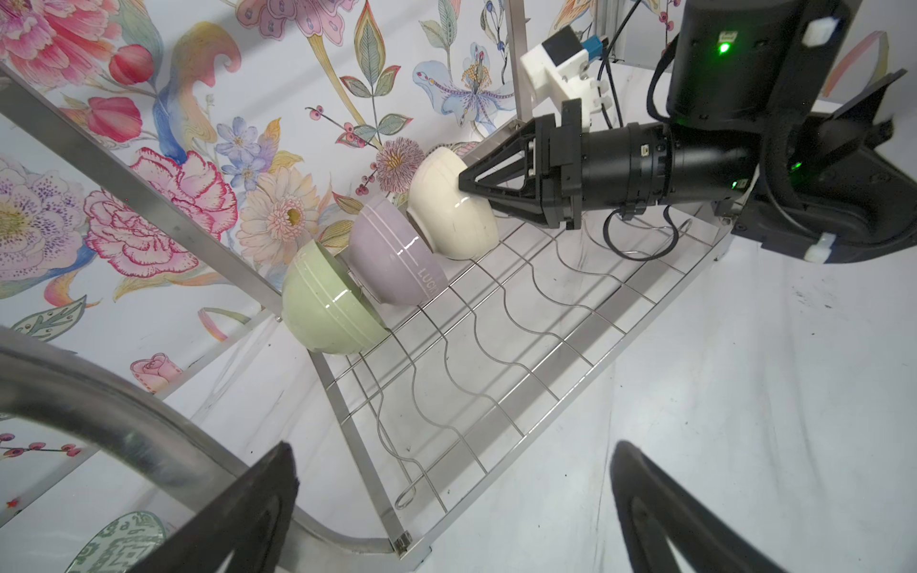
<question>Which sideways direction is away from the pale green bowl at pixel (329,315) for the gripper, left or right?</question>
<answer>right</answer>
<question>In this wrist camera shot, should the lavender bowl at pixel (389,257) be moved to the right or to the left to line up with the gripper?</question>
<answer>right</answer>
